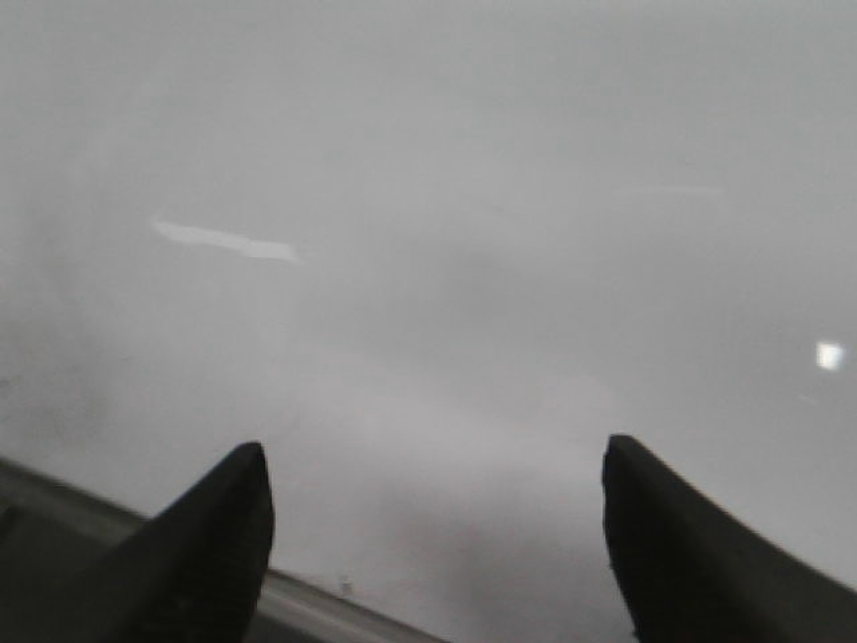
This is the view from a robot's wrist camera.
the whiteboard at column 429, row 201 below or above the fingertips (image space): above
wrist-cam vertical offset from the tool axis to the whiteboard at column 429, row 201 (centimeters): 2.5 up
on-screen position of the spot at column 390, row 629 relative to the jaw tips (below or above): below
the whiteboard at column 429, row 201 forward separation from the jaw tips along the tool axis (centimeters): 12.8
